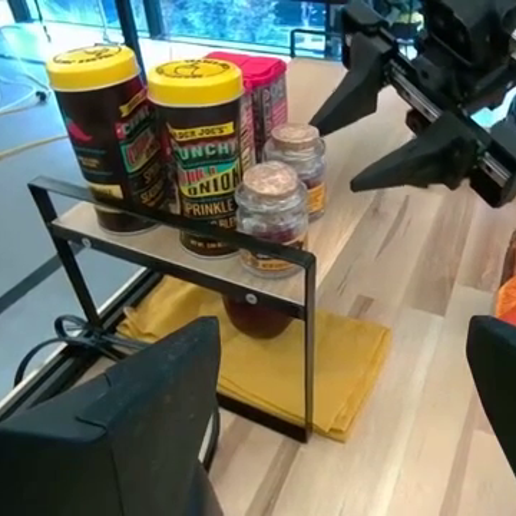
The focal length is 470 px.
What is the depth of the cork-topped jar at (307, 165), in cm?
29.7
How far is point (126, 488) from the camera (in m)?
0.063
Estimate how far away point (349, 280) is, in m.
0.490
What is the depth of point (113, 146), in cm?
27.2
